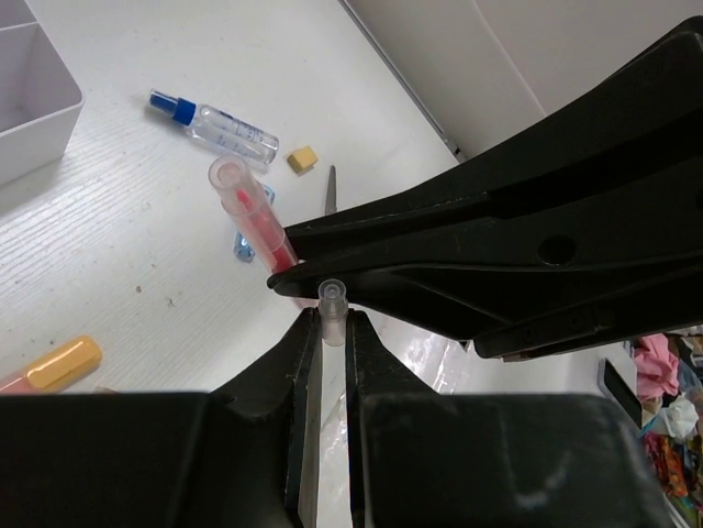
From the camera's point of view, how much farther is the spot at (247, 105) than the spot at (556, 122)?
Roughly 0.379 m.
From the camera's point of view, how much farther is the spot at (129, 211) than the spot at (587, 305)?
Roughly 0.240 m.
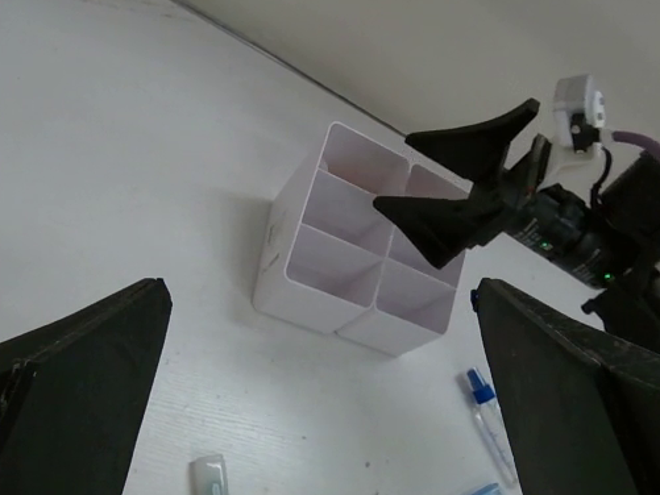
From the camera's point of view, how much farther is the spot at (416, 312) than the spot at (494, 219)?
Roughly 0.197 m.
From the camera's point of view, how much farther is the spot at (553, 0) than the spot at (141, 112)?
Roughly 0.083 m.
